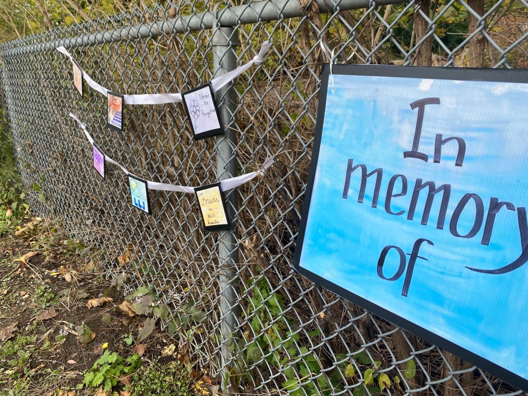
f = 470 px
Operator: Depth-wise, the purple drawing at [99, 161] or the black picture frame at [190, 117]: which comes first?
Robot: the black picture frame
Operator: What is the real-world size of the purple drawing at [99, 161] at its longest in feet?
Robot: 0.5 feet
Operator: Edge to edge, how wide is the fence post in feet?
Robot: 0.2 feet
